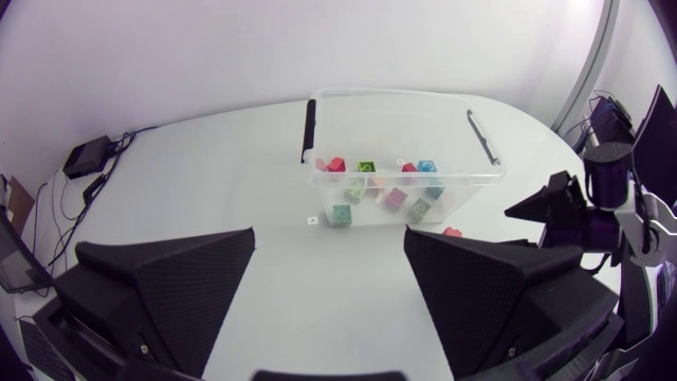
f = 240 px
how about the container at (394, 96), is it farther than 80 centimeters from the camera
No.

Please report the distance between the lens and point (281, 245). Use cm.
Around 39.8 centimeters.

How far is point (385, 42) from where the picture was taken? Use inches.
Around 22.3 inches.

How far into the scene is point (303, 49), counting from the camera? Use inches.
Around 21.7 inches.

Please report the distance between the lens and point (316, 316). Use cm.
Around 32.1 centimeters.

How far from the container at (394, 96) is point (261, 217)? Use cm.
Around 32.3 centimeters.

